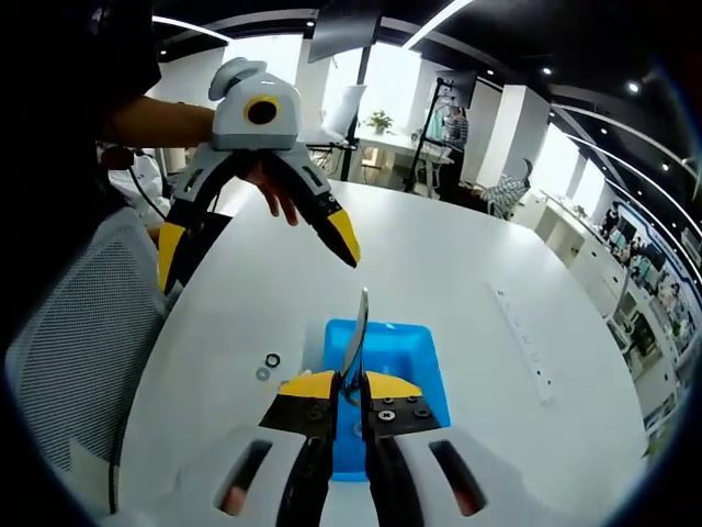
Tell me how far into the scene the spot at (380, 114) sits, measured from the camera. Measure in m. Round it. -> 2.63 meters from the camera.
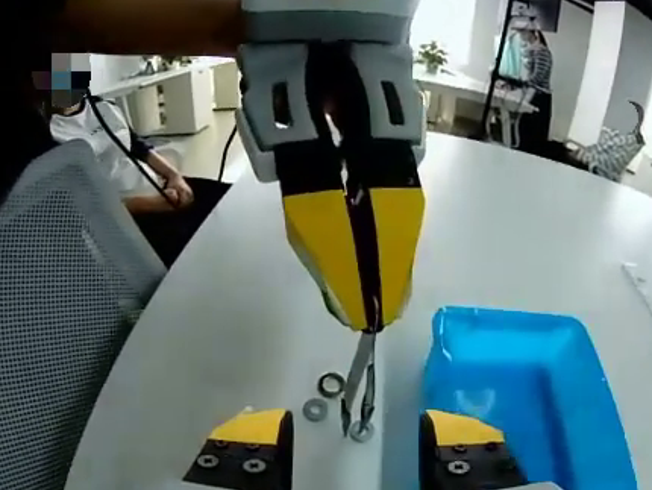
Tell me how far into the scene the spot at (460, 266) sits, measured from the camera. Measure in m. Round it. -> 0.31 meters from the camera.
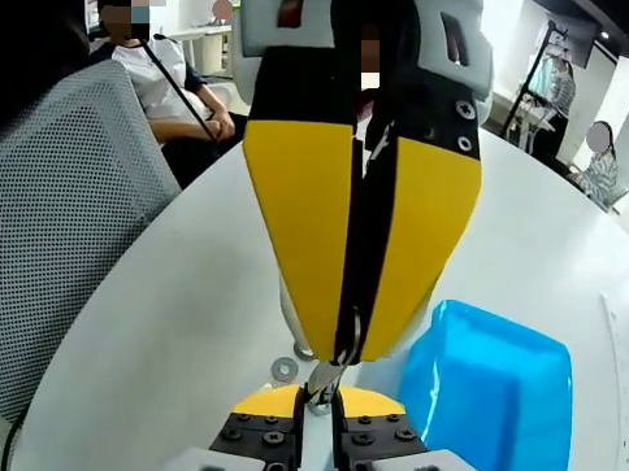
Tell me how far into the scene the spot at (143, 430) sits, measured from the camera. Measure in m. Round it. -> 0.11 meters from the camera.
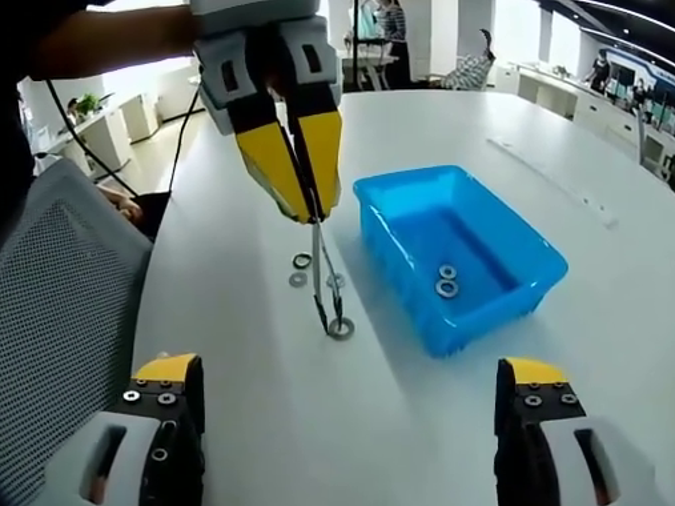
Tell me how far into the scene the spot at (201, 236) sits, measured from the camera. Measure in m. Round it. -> 0.29 meters from the camera.
